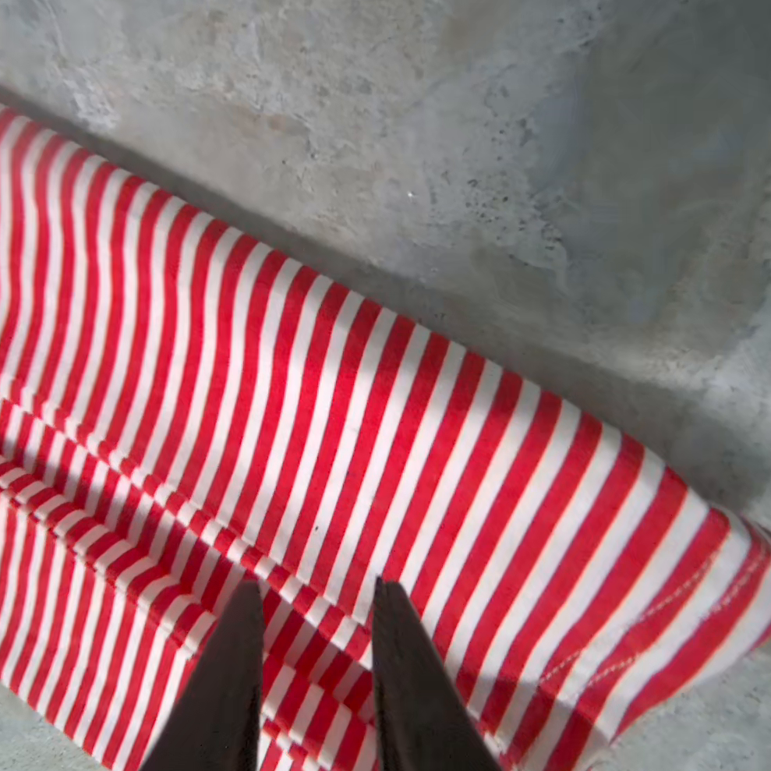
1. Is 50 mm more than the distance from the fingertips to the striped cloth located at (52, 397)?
no
